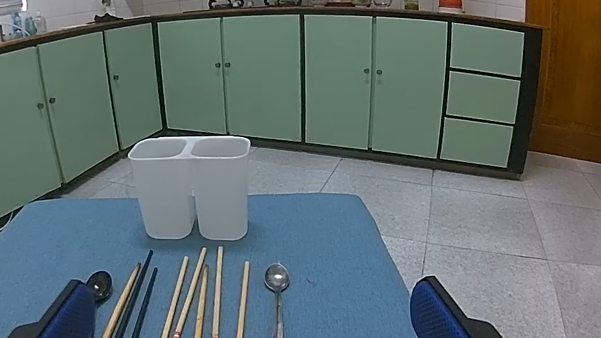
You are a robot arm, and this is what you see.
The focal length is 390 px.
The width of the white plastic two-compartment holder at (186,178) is 14.1 cm.
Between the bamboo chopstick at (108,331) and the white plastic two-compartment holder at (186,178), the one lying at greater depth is the white plastic two-compartment holder.
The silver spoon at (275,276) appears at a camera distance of 42.6 cm.
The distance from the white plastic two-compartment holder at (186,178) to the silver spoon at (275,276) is 16.2 cm.
